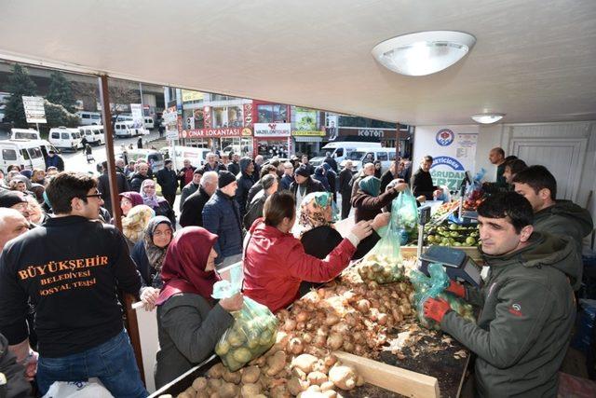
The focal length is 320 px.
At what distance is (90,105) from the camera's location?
41.2 meters

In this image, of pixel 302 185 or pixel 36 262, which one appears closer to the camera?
pixel 36 262

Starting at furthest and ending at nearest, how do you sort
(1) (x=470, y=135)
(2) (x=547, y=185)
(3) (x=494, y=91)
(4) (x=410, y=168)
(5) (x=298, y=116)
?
1. (5) (x=298, y=116)
2. (4) (x=410, y=168)
3. (1) (x=470, y=135)
4. (3) (x=494, y=91)
5. (2) (x=547, y=185)

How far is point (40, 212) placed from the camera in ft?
11.8

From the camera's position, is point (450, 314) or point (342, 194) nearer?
point (450, 314)

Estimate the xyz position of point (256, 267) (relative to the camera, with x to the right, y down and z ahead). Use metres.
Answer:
(-0.30, 0.49, 2.26)

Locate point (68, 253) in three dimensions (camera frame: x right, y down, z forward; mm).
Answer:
(-1494, 352, 2057)

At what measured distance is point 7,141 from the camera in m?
15.8

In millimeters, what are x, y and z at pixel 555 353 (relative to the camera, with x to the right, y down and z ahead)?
(1380, 829, 1693)

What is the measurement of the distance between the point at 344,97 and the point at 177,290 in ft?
10.4

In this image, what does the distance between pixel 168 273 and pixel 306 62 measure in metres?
1.75

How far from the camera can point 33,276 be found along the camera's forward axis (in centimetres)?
199

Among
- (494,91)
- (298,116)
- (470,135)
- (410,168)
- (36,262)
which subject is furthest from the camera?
(298,116)

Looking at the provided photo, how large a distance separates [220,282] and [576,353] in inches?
177

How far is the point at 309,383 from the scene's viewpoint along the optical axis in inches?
63.8

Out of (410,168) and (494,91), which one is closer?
(494,91)

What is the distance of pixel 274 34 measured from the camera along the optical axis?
172cm

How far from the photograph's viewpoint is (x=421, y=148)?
32.7ft

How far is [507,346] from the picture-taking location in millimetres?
1547

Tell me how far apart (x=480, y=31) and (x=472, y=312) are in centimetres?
178

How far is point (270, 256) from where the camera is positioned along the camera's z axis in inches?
86.7

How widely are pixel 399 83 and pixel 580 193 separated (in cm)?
676

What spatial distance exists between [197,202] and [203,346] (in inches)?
141
